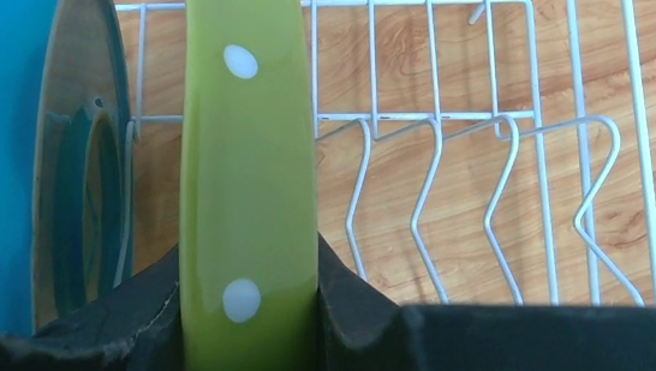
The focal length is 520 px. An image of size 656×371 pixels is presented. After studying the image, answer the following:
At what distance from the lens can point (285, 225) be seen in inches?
3.56

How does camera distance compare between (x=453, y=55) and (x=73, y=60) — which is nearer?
(x=73, y=60)

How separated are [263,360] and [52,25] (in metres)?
0.082

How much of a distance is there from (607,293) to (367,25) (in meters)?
0.190

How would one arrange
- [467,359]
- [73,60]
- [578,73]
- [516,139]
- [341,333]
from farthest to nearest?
[516,139] > [578,73] > [73,60] > [341,333] > [467,359]

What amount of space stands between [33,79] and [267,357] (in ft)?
0.228

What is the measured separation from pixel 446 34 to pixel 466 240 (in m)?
0.114

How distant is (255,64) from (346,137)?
0.190 metres

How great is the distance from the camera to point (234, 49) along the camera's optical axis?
93 mm

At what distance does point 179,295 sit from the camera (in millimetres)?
88

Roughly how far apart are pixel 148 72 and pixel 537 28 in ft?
0.714

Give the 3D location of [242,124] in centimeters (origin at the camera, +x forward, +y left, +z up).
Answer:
(9.0, 1.5, 1.1)

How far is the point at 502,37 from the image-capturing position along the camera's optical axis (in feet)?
0.958

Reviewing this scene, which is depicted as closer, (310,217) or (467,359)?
(467,359)

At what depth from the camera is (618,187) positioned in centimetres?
28.8

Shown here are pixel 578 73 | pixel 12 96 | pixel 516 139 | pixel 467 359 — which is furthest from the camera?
pixel 516 139

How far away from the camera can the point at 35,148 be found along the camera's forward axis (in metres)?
0.092

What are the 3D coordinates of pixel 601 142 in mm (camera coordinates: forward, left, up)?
(290, -146, 24)

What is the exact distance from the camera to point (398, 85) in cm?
28.7

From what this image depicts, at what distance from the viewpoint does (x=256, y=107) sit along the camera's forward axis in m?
0.092

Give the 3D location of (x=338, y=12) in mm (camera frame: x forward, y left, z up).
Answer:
(289, -5, 98)

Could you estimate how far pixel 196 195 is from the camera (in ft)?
0.275

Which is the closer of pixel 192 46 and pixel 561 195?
pixel 192 46
